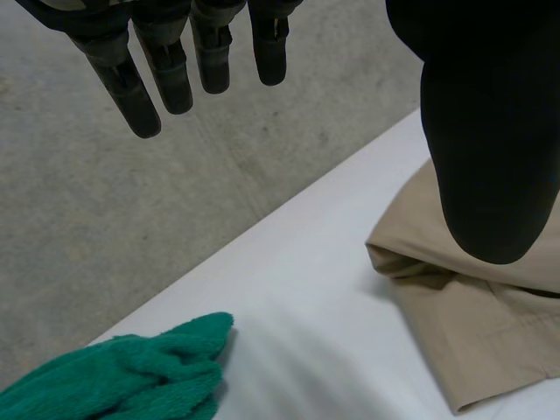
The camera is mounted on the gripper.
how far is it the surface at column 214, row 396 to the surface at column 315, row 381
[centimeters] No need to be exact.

10 cm.

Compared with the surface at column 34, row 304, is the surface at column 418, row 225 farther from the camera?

No.

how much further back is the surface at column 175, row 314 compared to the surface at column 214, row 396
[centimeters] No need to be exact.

20 cm.

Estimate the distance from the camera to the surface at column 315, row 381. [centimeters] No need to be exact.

28 cm.

